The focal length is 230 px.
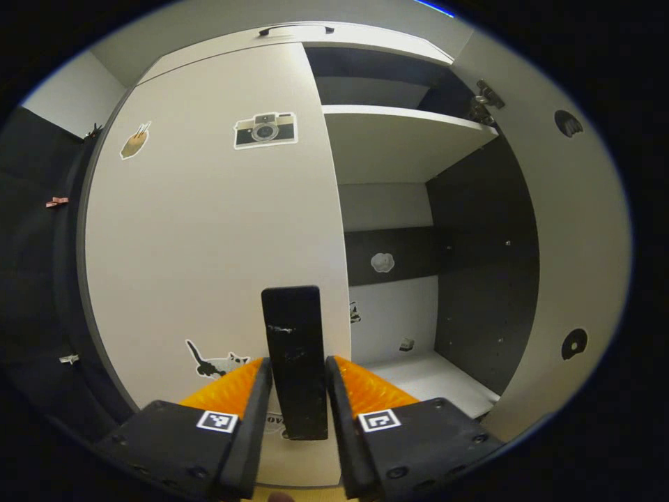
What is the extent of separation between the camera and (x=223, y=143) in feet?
0.47

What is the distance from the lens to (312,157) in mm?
149

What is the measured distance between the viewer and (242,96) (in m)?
0.15

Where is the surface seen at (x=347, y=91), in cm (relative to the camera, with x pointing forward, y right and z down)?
(32.3, 4.3, -34.3)

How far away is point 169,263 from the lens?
0.14m

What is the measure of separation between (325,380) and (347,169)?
35.9 cm

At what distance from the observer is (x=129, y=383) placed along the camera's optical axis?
12.2cm

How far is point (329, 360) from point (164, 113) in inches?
11.79

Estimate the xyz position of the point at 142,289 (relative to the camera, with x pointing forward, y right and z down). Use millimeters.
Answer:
(131, -156, 37)

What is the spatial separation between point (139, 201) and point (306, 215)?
0.484 feet

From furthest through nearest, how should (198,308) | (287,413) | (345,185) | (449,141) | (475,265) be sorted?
(345,185) → (475,265) → (449,141) → (198,308) → (287,413)

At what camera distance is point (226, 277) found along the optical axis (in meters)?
0.14

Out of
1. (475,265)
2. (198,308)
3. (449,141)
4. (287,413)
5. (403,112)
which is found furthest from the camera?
(475,265)

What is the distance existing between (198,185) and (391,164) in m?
0.32

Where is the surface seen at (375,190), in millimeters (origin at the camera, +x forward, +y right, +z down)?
(466, 94, -148)

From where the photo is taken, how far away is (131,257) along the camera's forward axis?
0.13 meters

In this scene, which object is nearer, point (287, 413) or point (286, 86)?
point (287, 413)

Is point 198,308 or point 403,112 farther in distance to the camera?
point 403,112

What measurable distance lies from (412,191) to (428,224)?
92 millimetres

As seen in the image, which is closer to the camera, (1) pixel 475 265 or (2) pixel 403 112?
(2) pixel 403 112

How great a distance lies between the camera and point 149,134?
0.13m

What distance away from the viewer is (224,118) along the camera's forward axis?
143 mm

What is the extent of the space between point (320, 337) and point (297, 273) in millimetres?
52
